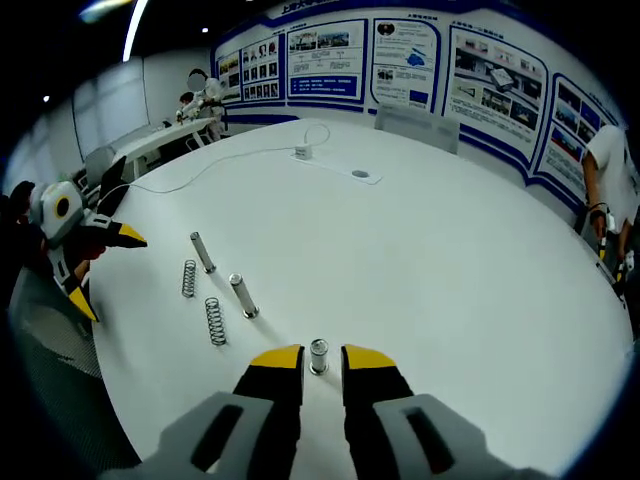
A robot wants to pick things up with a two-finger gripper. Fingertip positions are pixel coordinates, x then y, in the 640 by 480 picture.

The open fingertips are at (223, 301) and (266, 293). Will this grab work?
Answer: Yes

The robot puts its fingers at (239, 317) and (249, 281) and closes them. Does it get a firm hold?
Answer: Yes

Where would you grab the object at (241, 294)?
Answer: [[229, 304], [259, 290]]

